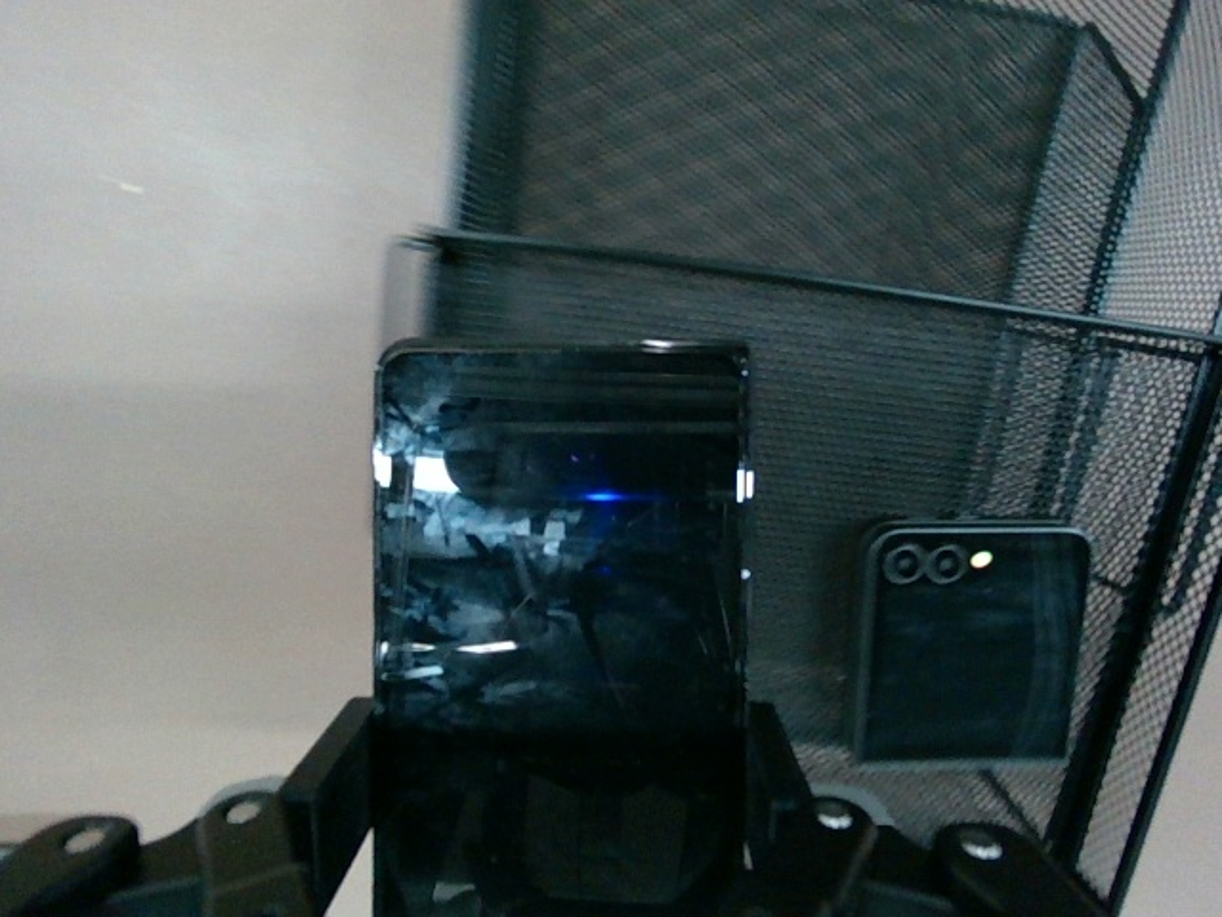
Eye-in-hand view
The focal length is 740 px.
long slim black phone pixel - column 560, row 537
